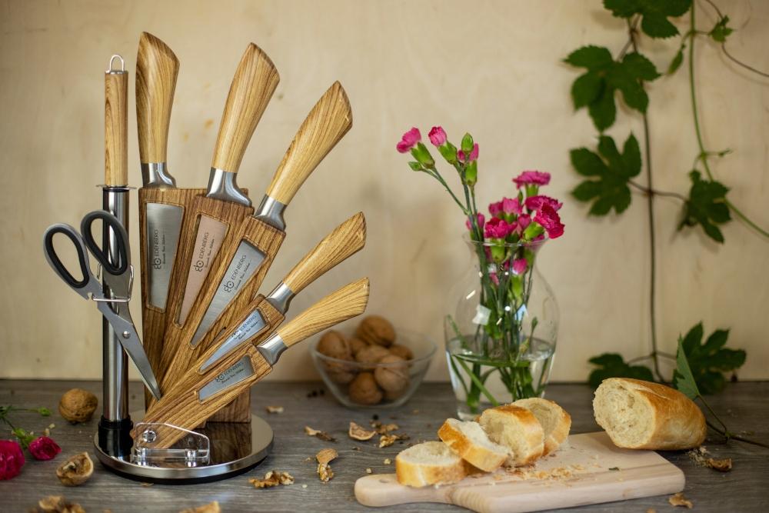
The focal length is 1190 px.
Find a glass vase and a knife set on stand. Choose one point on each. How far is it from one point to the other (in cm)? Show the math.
Glass vase: pixel (500, 328), depth ~ 122.3 cm
Knife set on stand: pixel (201, 273), depth ~ 114.7 cm
Difference in the image plane ~ 30.1 cm
Depth difference = 122.3 - 114.7 = 7.6 cm
Distance = sqrt(difference in the image plane**2 + depth difference**2) = sqrt(30.1**2 + 7.6**2) = 31.0 cm
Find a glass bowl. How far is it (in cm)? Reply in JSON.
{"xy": [351, 370], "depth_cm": 127.8}
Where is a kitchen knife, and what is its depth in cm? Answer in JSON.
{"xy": [158, 186], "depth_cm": 113.7}
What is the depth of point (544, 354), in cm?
125.2
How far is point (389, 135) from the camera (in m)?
1.354
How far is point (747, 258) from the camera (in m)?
1.411
